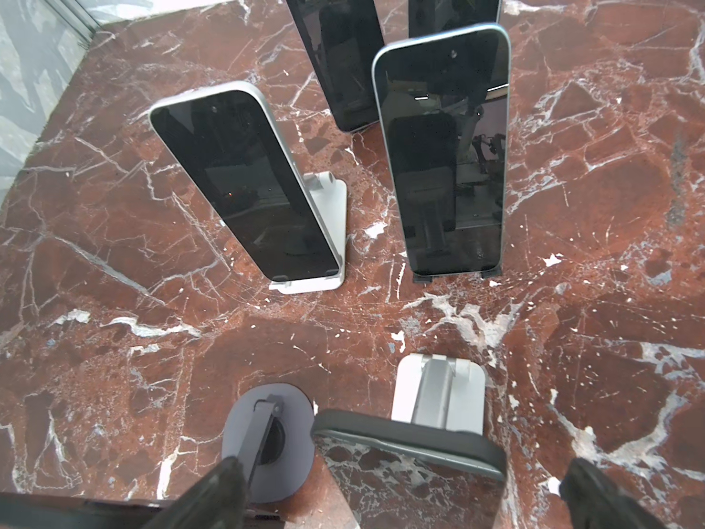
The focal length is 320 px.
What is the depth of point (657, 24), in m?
0.318
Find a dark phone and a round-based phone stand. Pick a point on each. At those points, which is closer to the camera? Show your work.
Dark phone: pixel (340, 32), depth ≈ 28.6 cm
Round-based phone stand: pixel (283, 458), depth ≈ 25.6 cm
Depths: 25.6 < 28.6
Closer: round-based phone stand
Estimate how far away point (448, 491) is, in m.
0.124
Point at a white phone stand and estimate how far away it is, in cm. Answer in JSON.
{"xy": [327, 189], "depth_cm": 32.2}
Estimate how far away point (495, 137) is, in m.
0.187
